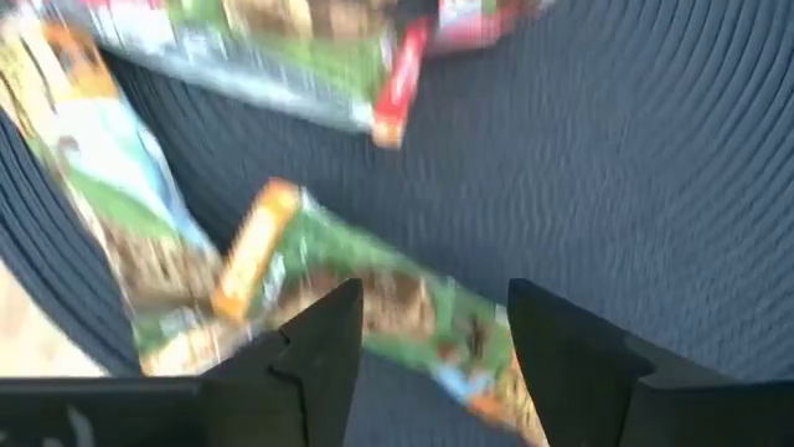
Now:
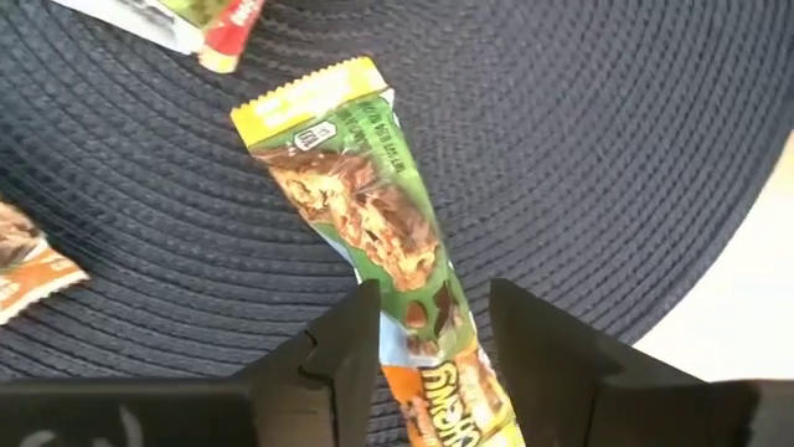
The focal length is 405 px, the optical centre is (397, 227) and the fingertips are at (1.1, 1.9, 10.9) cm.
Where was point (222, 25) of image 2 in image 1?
[386, 99]
